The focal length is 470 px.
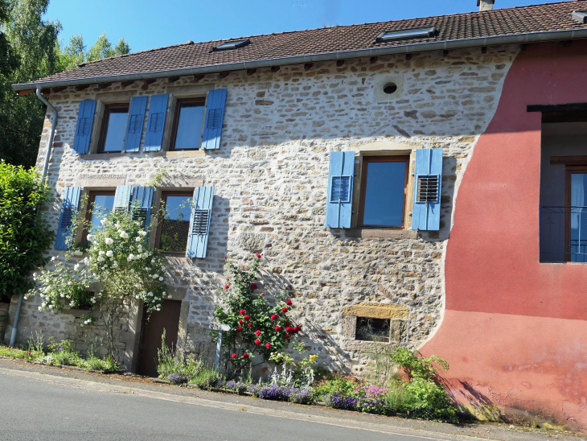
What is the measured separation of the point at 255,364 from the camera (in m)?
7.45

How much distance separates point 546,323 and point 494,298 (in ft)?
2.29

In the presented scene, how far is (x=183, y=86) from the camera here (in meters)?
9.00

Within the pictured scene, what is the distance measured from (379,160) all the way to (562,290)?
3223 mm

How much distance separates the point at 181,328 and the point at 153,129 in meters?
3.76

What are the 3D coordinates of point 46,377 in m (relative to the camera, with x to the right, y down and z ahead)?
(-3.61, 2.28, 6.86)

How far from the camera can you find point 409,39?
812 cm

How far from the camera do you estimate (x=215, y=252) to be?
8.09m

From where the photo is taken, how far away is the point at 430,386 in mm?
6098

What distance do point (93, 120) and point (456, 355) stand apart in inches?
311

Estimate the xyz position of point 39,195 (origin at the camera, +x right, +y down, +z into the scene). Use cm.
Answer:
(-495, -49, 918)

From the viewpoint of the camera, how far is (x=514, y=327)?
6.34 metres

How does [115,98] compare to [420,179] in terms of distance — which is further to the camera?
[115,98]

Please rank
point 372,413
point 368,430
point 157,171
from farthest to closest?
point 157,171
point 372,413
point 368,430

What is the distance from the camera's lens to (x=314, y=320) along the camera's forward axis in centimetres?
730

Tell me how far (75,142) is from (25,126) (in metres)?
7.41

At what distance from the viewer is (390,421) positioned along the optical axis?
5824 millimetres

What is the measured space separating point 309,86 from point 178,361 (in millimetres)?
5132

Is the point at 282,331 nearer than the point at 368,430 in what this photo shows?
No

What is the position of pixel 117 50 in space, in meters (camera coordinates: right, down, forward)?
(-8.16, -7.90, 21.84)

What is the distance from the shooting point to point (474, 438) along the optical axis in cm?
536

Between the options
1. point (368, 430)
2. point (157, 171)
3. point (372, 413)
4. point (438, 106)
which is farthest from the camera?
point (157, 171)

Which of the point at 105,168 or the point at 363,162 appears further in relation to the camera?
the point at 105,168
